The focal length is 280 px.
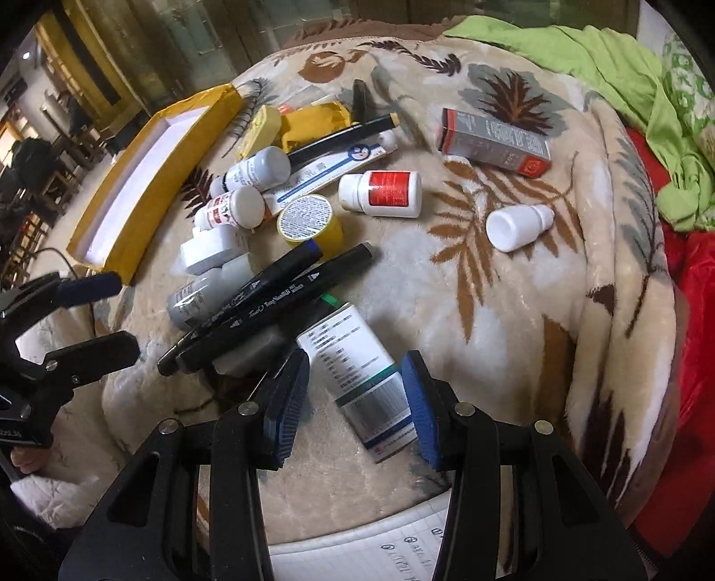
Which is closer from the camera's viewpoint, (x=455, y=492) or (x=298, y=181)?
(x=455, y=492)

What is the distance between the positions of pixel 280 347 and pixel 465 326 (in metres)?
0.117

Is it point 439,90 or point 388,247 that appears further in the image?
point 439,90

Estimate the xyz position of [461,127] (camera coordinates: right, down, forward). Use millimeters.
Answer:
(79, -122, 167)

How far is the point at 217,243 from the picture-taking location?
179mm

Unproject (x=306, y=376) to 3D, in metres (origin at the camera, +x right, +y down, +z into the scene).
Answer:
(-0.021, 0.037, 0.115)

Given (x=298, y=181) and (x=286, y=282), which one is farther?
(x=298, y=181)

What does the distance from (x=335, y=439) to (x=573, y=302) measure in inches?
6.42

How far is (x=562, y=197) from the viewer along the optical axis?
0.157m

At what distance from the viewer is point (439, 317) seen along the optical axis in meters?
0.165

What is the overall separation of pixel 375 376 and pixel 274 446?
0.067 metres

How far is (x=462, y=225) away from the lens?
7.34 inches

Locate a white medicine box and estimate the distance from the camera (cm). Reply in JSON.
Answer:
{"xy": [357, 380], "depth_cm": 12.6}

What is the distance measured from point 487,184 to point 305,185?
147mm

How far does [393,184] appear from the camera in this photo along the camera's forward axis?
171 millimetres

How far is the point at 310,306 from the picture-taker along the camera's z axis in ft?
0.599

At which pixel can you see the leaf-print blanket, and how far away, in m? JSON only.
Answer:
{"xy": [513, 313], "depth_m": 0.154}

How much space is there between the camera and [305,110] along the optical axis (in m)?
0.231

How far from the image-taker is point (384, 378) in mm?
125
